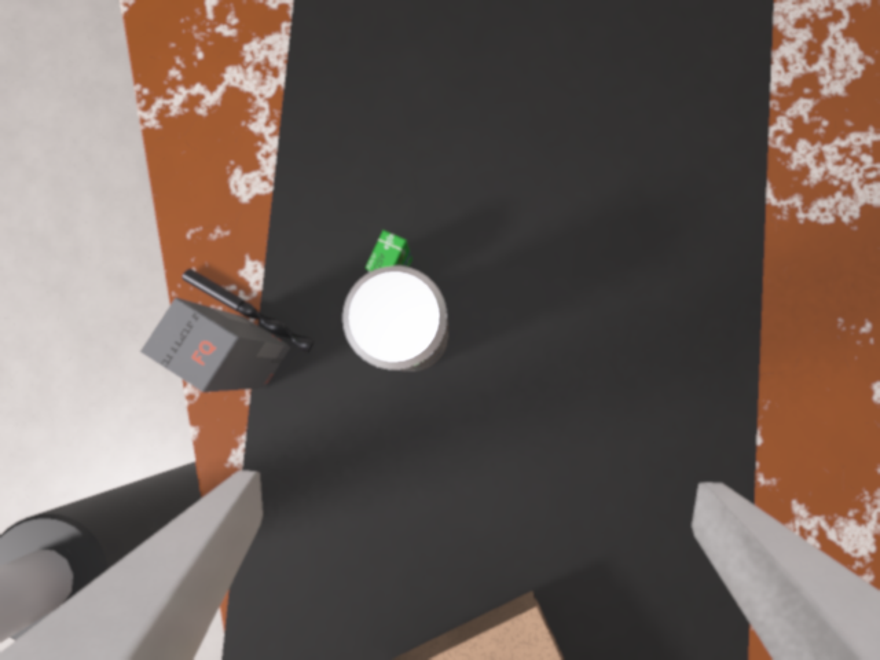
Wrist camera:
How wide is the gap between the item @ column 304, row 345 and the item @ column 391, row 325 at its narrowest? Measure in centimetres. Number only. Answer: 4.5
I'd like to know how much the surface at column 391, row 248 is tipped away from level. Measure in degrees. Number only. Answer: 1
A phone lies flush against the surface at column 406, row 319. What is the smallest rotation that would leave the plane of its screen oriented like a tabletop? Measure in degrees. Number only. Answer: 0
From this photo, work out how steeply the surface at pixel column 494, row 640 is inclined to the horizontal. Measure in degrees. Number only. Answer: 8
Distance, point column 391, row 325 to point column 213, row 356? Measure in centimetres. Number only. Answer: 10.7
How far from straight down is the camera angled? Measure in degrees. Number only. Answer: 5
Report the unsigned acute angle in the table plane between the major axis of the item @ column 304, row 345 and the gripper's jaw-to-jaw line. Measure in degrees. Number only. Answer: 29
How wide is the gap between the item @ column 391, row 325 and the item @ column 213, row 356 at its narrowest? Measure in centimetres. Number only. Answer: 6.4
